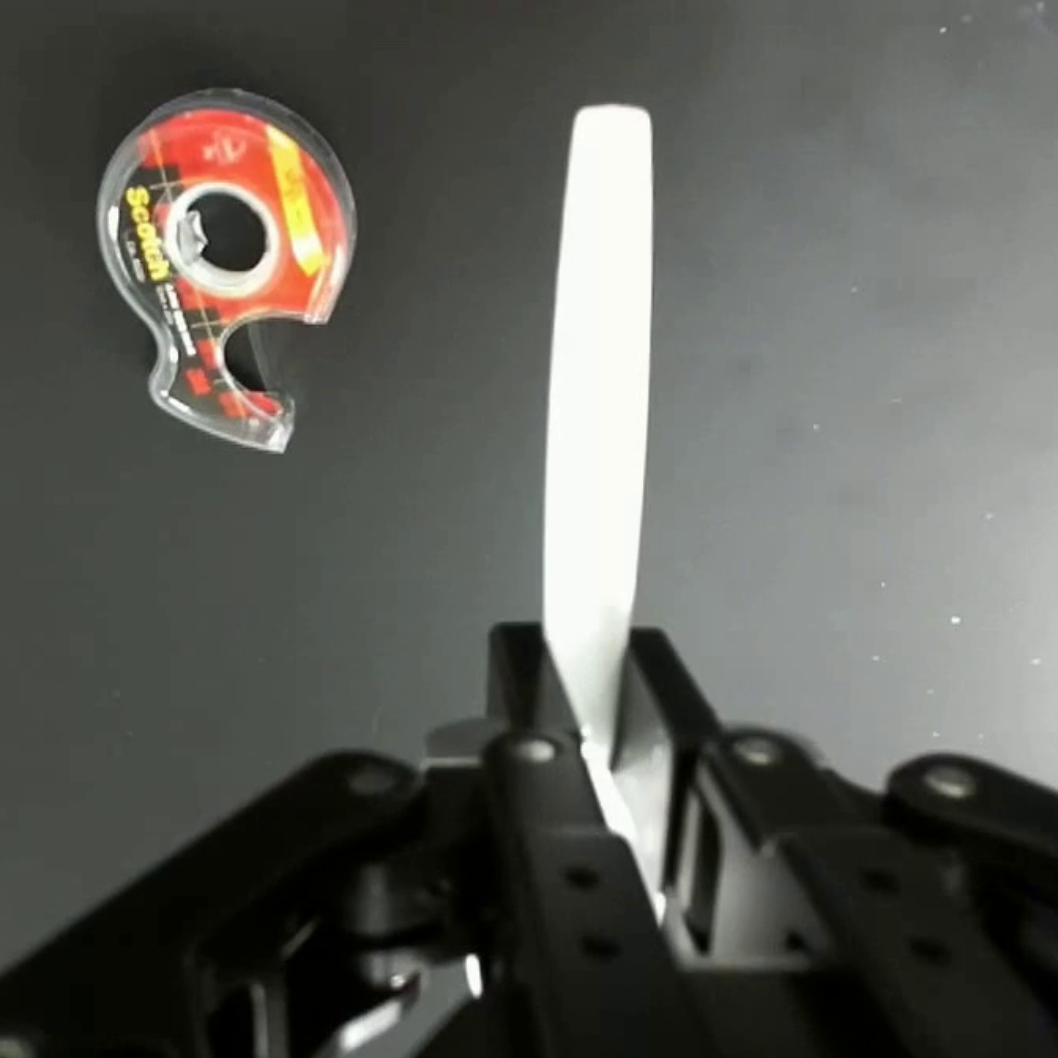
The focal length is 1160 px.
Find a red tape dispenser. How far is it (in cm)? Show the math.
Pixel: (227, 215)
Edges: (162, 407), (268, 100)
Size in pixels = sqrt((268 - 162)**2 + (407 - 100)**2) = 325 px
Actual size ~ 8.6 cm
Depth = focal length * actual size / size in pixels = 1160 * 8.6 / 325 = 30.7 cm
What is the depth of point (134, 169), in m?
0.290
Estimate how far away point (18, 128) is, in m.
0.303
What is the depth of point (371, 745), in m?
0.406
